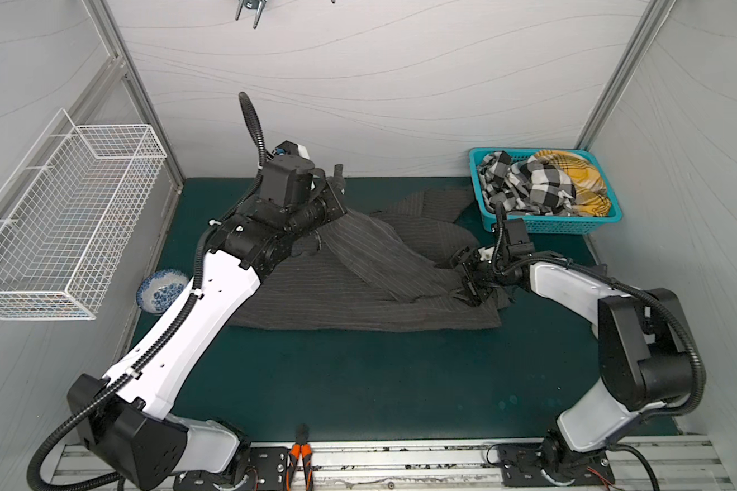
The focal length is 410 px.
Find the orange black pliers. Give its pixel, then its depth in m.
(302, 450), 0.761 m
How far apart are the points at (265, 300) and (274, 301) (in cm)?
2.3
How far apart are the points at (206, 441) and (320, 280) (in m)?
0.49
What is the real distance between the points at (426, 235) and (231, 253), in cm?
68.3
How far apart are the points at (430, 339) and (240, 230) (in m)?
0.58
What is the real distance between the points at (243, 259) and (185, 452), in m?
0.23
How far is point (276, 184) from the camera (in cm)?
53.4
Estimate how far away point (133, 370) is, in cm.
40.2
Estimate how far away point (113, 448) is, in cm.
42.6
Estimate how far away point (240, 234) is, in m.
0.51
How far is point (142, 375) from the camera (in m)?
0.41
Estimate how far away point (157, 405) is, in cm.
40.5
